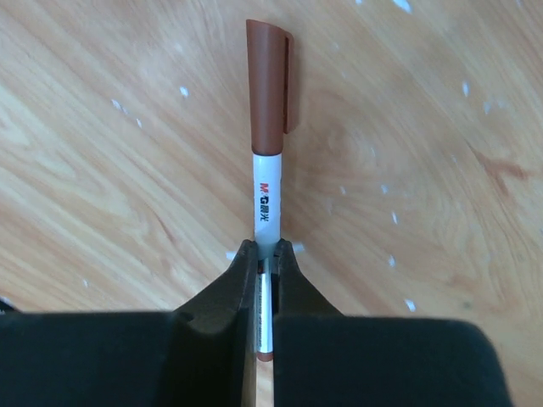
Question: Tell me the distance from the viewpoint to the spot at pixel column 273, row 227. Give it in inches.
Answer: Approximately 5.3 inches.

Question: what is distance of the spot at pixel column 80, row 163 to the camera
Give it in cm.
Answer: Around 14.6 centimetres.

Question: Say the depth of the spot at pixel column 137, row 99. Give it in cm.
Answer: Depth: 13.4 centimetres.

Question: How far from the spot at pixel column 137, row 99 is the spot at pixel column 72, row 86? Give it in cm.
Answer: It comes to 2.4 centimetres.

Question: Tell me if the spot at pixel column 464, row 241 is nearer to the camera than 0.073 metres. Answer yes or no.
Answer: No.

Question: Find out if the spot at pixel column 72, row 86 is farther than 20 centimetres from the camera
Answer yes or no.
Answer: No.

